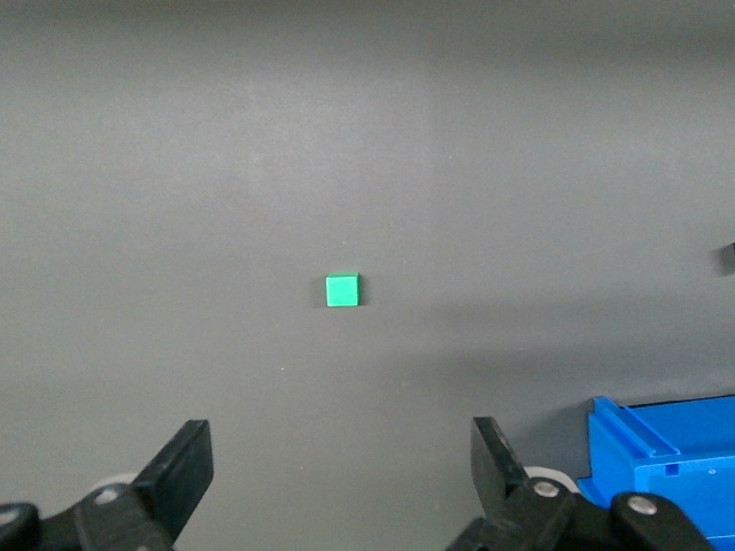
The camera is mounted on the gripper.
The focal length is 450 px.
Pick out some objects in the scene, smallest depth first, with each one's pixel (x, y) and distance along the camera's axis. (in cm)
blue plastic bin: [683, 452]; 45.8 cm
green cube: [342, 289]; 54.9 cm

